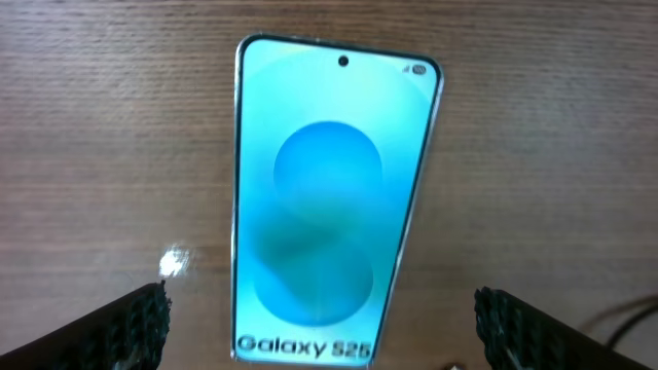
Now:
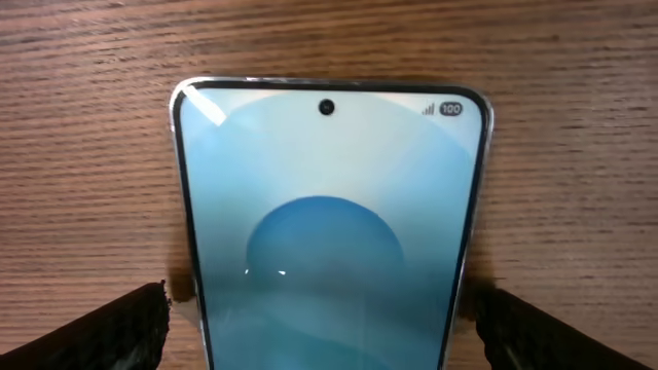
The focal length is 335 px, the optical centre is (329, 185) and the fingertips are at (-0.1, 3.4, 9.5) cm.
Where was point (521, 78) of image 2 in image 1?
[452, 50]
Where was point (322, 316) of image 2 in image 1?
[319, 213]
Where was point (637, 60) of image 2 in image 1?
[518, 44]
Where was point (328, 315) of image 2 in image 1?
[323, 214]
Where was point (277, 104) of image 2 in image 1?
[311, 56]
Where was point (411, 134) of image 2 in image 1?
[395, 85]
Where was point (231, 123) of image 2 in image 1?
[280, 66]
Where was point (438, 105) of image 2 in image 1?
[411, 66]
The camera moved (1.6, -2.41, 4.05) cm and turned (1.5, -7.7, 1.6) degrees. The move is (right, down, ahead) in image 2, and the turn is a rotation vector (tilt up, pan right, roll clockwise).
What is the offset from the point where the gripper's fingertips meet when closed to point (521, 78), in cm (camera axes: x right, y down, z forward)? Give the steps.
In image 1: (452, 50)
Lens distortion: small
With the camera's turn undone = (452, 50) rotated by (-1.5, 7.7, -1.6) degrees = (500, 48)
Parallax in y = 48 − 78 = -30 px
Pixels from centre = 48 − 185 = -137 px
Depth = (focal length × move down − pixels from centre × move ahead) / parallax = (335 × (-2.41) − (-137) × 4.05) / (-30) = (-807.35 − (-554.85)) / (-30) = -252.5 / (-30) = 8.4 cm
Right of the camera = (x − centre x) × depth / focal length = (521 − 329) × 8.4 / 335 = 4.8 cm
Down from the camera = (y − centre y) × depth / focal length = (78 − 185) × 8.4 / 335 = -2.7 cm
From the fingertips = (right, down, depth) − fingertips = (4.8, -2.7, 8.4) − (-0.1, 3.4, 9.5) = (4.9, -6.1, -1.1) cm
Between the fingers? no
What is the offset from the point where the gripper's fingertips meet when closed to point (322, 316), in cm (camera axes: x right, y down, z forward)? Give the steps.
In image 1: (319, 213)
Lens distortion: small
With the camera's turn undone = (319, 213) rotated by (-1.5, 7.7, -1.6) degrees = (365, 222)
Parallax in y = 222 − 316 = -94 px
Pixels from centre = 222 − 185 = 37 px
Depth = (focal length × move down − pixels from centre × move ahead) / parallax = (335 × (-2.41) − 37 × 4.05) / (-94) = (-807.35 − 149.85) / (-94) = -957.2 / (-94) = 10.2 cm
Right of the camera = (x − centre x) × depth / focal length = (322 − 329) × 10.2 / 335 = -0.2 cm
Down from the camera = (y − centre y) × depth / focal length = (316 − 185) × 10.2 / 335 = 4.0 cm
From the fingertips = (right, down, depth) − fingertips = (-0.2, 4.0, 10.2) − (-0.1, 3.4, 9.5) = (-0.1, 0.6, 0.7) cm
Between the fingers? yes
